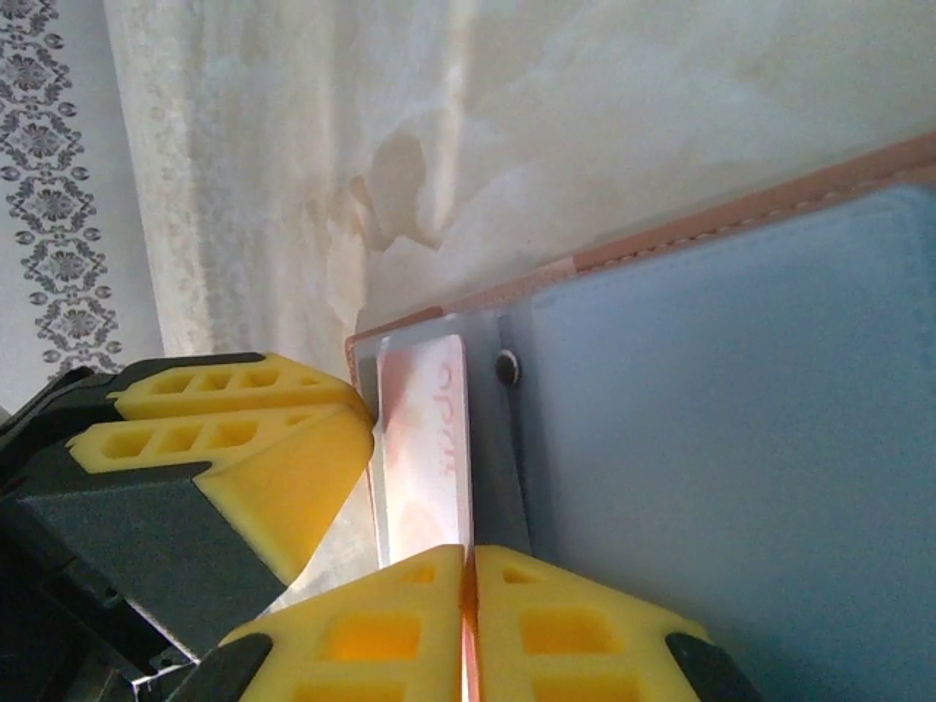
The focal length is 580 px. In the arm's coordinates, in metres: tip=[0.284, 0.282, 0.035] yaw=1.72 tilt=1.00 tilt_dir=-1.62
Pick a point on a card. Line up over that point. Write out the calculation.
Card: pixel (424, 424)
Going straight down, the gripper lands at: (554, 539)
Error right in the picture ≈ -0.034 m
Error up in the picture ≈ 0.011 m
Picture right, in the arm's axes = (cos(yaw), sin(yaw)) = (cos(1.72), sin(1.72)) = (-0.149, 0.989)
Picture up, in the arm's axes = (-sin(yaw), cos(yaw)) = (-0.989, -0.149)
Move = error right × picture right + error up × picture up = -0.034 × (-0.149, 0.989) + 0.011 × (-0.989, -0.149) = (-0.006, -0.035) m
Target = tip + move = (0.284, 0.282) + (-0.006, -0.035) = (0.278, 0.247) m
Distance to move = √((-0.006)² + (-0.035)²) = 0.036 m
Already lined up (within 0.02 m)? 0.036 ≥ 0.02, so no
